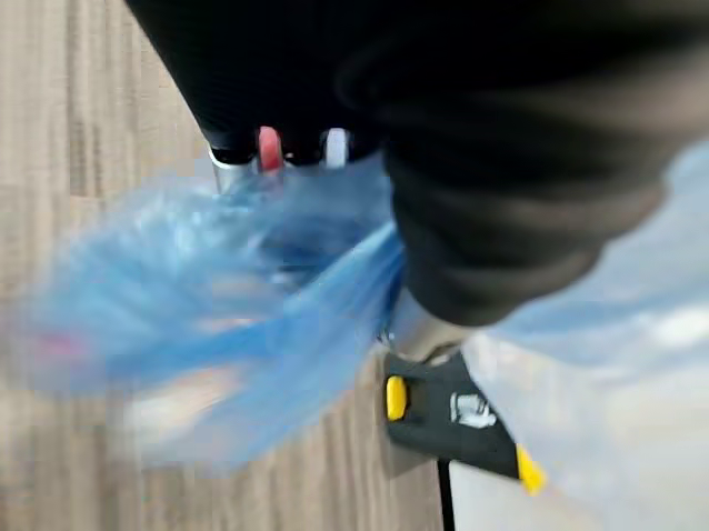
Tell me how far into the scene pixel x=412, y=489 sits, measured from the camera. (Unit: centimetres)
I'd estimate 113 cm.
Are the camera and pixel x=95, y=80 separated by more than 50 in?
Nope
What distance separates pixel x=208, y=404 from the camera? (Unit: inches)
5 in from the camera.
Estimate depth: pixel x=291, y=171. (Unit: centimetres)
That's 13 cm.
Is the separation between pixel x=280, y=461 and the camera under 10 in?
Nope
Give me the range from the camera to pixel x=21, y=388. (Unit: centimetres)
Maybe 49 cm.
